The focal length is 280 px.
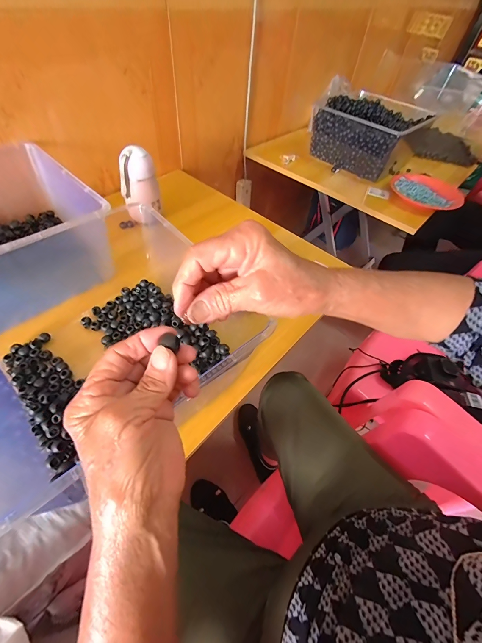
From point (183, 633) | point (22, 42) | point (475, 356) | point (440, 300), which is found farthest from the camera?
point (22, 42)

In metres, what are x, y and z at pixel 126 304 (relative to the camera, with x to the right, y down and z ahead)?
(-0.196, -0.029, 0.477)

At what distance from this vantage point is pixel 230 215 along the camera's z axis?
2.357 feet

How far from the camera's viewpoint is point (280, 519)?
1.573ft

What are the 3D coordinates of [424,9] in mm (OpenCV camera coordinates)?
(1130, -1925, 1723)

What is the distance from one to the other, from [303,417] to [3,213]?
2.321ft

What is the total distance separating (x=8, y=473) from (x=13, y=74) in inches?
25.13

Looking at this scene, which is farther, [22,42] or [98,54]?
[98,54]

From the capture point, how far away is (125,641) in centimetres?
15.2

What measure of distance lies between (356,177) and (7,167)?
88.7cm

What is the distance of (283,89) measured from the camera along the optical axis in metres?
0.960

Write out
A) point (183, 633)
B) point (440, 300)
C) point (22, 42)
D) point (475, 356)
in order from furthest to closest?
point (22, 42)
point (183, 633)
point (475, 356)
point (440, 300)

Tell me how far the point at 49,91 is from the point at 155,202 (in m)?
0.258

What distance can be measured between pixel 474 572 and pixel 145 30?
907 millimetres

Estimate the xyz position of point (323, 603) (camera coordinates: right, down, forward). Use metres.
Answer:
(0.081, 0.277, 0.274)

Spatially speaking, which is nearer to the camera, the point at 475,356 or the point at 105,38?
the point at 475,356

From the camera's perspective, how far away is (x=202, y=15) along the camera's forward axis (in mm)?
612

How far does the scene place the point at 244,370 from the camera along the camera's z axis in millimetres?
417

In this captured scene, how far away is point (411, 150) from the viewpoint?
3.317ft

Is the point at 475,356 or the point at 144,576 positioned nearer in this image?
the point at 144,576

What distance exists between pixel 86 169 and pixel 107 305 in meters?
0.382

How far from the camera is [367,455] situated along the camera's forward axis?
44.1 centimetres

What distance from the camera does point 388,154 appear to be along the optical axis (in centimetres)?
78.4
